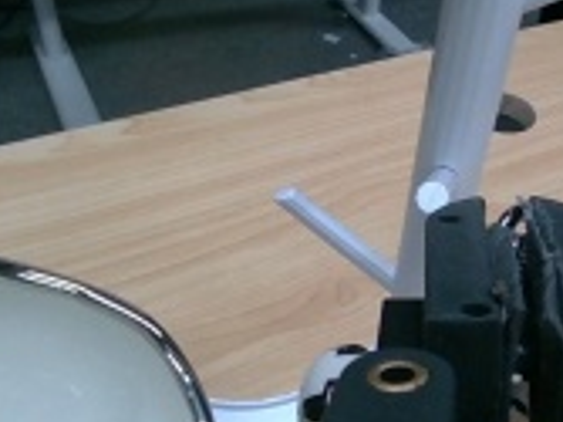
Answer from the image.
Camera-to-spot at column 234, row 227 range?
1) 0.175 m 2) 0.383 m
2
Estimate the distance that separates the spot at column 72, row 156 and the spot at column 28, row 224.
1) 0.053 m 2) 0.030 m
1
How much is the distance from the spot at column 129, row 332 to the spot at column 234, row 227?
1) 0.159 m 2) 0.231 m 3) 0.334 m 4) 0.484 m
1
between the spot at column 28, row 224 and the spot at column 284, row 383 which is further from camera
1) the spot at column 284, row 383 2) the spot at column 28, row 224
2
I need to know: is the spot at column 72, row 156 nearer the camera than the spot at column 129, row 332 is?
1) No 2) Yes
1
